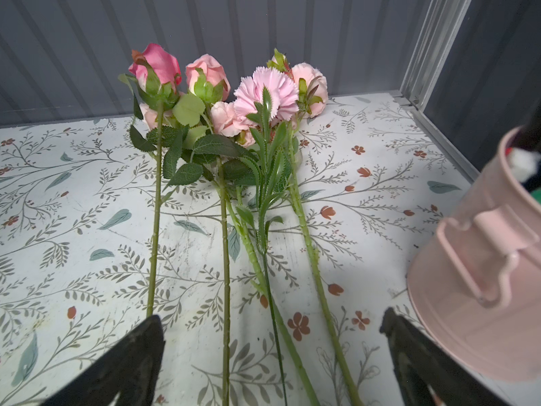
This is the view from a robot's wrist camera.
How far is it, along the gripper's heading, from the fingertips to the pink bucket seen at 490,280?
2.0cm

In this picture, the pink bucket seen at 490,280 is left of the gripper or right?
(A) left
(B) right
B

